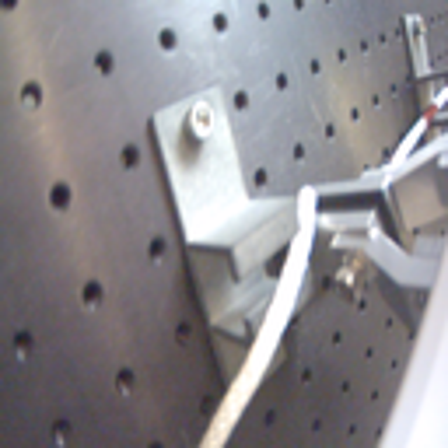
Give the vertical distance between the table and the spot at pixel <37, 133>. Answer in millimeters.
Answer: 0
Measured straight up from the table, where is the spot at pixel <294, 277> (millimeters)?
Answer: 32
